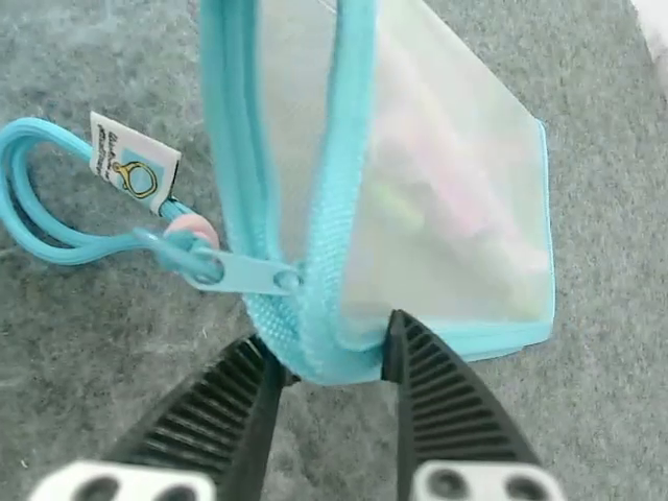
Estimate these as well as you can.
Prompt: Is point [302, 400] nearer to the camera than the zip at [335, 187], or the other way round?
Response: The zip at [335, 187].

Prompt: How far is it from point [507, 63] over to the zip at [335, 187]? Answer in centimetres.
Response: 23.5 cm.

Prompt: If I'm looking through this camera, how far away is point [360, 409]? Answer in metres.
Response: 0.228 m.

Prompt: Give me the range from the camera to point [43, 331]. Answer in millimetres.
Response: 181 mm.

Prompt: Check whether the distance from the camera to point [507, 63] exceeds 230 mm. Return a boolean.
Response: True

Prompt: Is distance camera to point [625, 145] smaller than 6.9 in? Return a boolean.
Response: False

